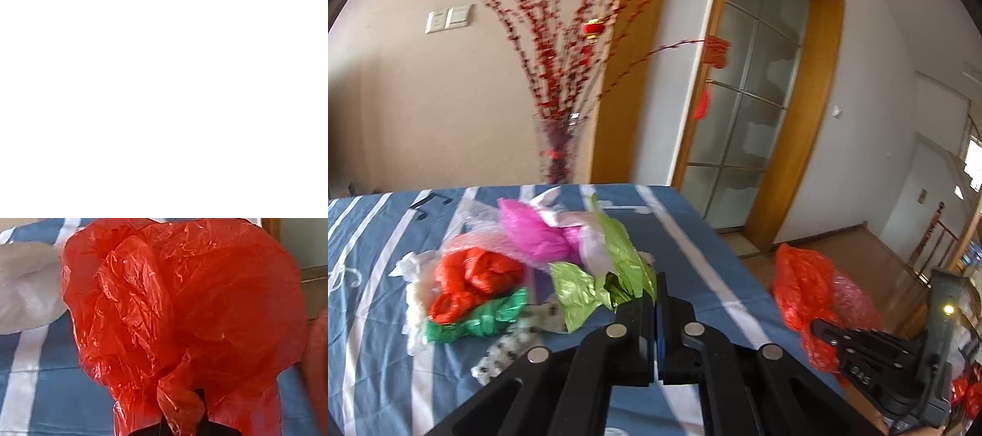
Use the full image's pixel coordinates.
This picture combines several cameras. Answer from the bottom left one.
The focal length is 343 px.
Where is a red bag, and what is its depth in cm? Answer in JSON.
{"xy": [180, 310], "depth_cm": 11.1}
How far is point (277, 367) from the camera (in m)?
0.121
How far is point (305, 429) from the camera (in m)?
0.192
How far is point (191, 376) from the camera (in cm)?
10.9
